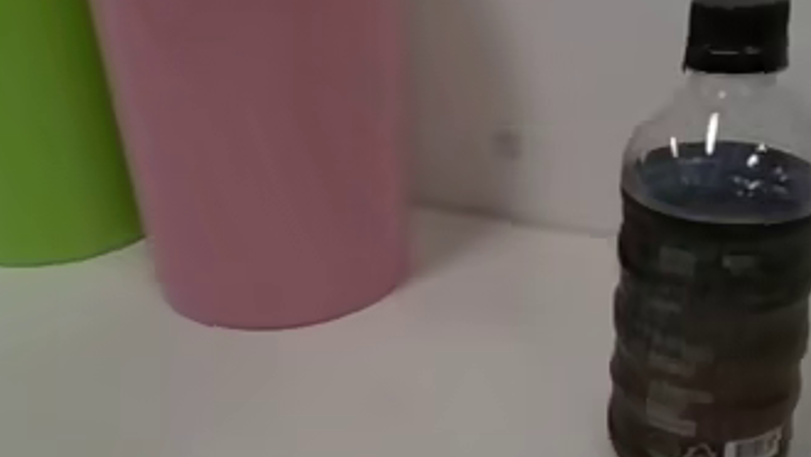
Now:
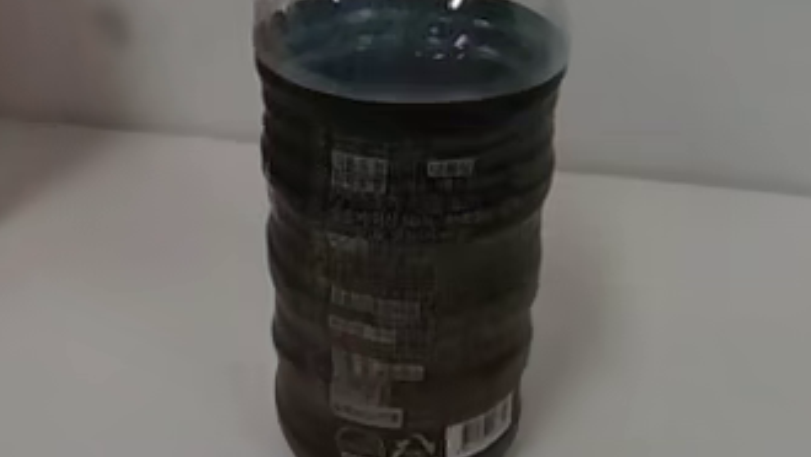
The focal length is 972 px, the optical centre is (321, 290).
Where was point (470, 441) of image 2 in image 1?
[742, 456]
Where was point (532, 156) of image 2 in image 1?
[799, 260]
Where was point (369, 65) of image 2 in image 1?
[691, 197]
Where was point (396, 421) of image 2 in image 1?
[690, 431]
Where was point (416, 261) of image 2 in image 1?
[712, 321]
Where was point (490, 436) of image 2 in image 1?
[759, 456]
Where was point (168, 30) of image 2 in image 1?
[551, 151]
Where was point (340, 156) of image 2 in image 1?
[666, 250]
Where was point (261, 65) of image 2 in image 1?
[623, 191]
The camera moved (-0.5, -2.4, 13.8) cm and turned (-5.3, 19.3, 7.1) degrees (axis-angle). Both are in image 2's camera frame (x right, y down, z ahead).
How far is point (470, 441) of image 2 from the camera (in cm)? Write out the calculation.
Same point in image 1: (742, 456)
Lens distortion: small
With the camera's turn undone = (742, 456) rotated by (5.3, -19.3, -7.1) degrees = (400, 325)
Parallax in y = 325 - 441 = -116 px
Pixels from centre = 325 - 290 = 35 px
Depth = (focal length * move down - pixels from centre * move ahead) / parallax = (972 * (-2.4) - 35 * 13.8) / (-116) = (-2332.8 - 483) / (-116) = -2815.8 / (-116) = 24.3 cm
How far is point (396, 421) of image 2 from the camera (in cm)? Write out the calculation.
Same point in image 1: (690, 431)
Lens distortion: small
With the camera's turn undone = (690, 431) rotated by (5.3, -19.3, -7.1) degrees = (353, 310)
Parallax in y = 310 - 421 = -111 px
Pixels from centre = 310 - 290 = 20 px
Depth = (focal length * move down - pixels from centre * move ahead) / parallax = (972 * (-2.4) - 20 * 13.8) / (-111) = (-2332.8 - 276) / (-111) = -2608.8 / (-111) = 23.5 cm
